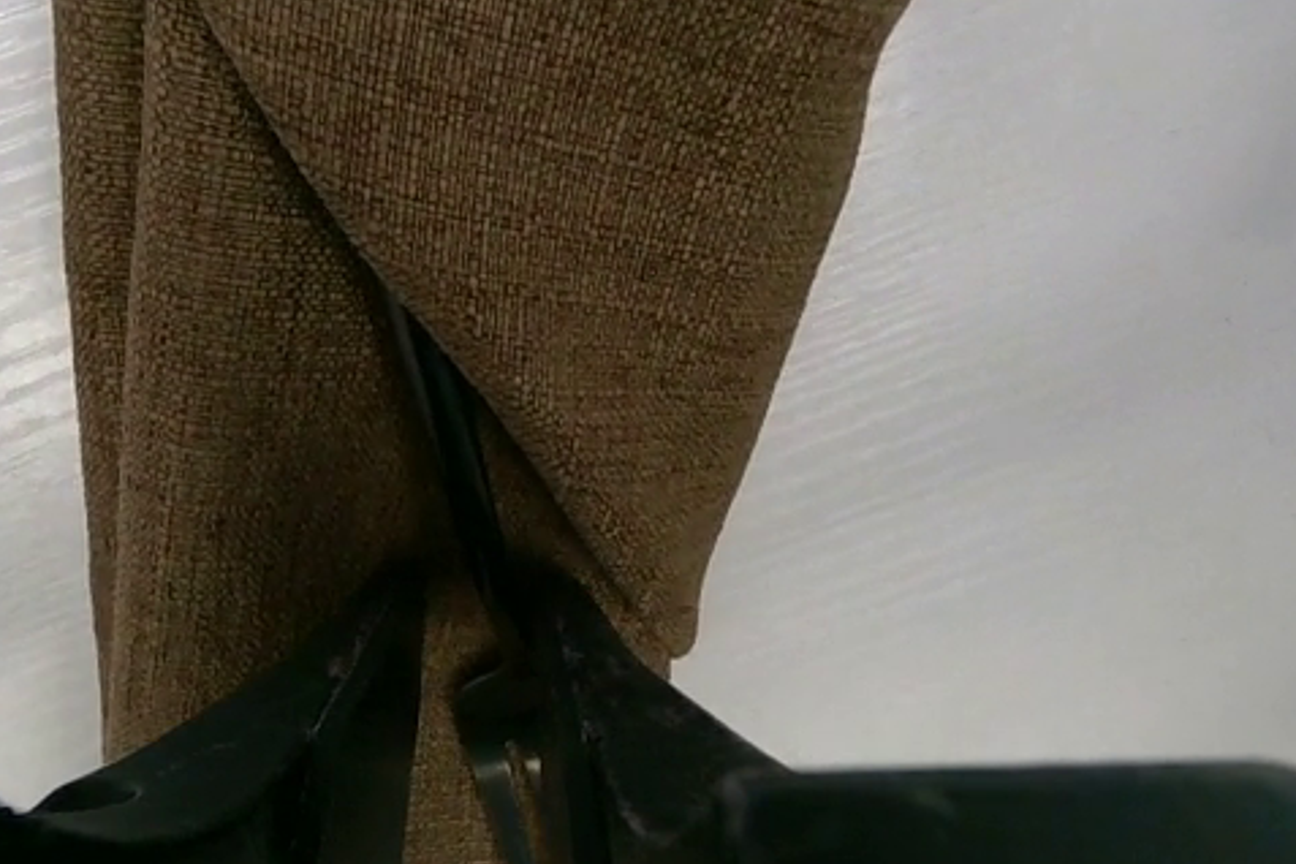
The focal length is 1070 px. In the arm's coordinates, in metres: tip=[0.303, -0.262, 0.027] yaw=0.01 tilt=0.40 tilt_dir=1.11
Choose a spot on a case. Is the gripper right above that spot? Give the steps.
Case: at (536, 80)
Where the gripper would land: (473, 590)
Error right in the image ≈ 0.006 m
Error up in the image ≈ 0.070 m
Image right, in the arm's axes = (cos(yaw), sin(yaw)) = (cos(0.01), sin(0.01)) = (1.000, 0.010)
Image up, in the arm's axes = (-sin(yaw), cos(yaw)) = (-0.010, 1.000)
Move = error right × image right + error up × image up = 0.006 × (1.000, 0.010) + 0.070 × (-0.010, 1.000) = (0.005, 0.070) m
Target = tip + move = (0.303, -0.262) + (0.005, 0.070) = (0.308, -0.192) m
Length of the move = √(0.005² + 0.070²) = 0.070 m
Lined up (within 0.02 m)? 0.070 ≥ 0.02, so no
